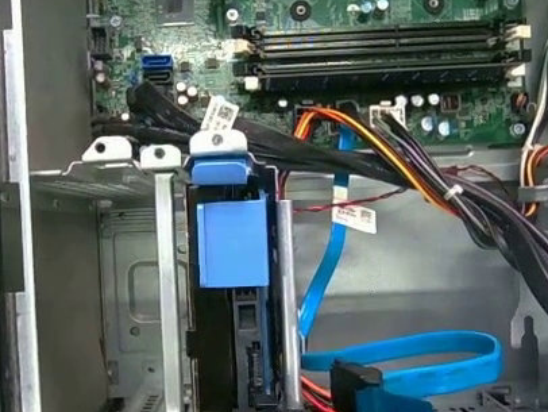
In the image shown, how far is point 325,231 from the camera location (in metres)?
0.325

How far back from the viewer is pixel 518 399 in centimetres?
31.9

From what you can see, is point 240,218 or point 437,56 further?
point 437,56

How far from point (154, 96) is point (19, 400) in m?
0.151

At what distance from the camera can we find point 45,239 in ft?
0.723

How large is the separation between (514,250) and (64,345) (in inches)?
7.89

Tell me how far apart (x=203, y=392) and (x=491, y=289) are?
223 mm

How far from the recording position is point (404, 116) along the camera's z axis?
28.9cm

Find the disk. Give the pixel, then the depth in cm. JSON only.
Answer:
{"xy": [234, 243], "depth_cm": 16.4}

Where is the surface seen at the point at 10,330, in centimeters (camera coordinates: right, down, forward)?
(-7.6, 3.6, 14.8)

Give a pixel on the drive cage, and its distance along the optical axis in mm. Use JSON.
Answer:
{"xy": [168, 301], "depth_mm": 165}

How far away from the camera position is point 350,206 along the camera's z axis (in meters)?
0.264

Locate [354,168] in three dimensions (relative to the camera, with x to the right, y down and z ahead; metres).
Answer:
(0.037, -0.018, 0.256)

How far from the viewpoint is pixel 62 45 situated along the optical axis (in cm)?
25.4

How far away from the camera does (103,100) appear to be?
0.987 feet

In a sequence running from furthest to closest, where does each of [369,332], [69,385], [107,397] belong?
[369,332] → [107,397] → [69,385]

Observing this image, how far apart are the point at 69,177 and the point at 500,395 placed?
0.911 ft

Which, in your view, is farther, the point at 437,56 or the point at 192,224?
the point at 437,56

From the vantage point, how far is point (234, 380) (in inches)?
6.58
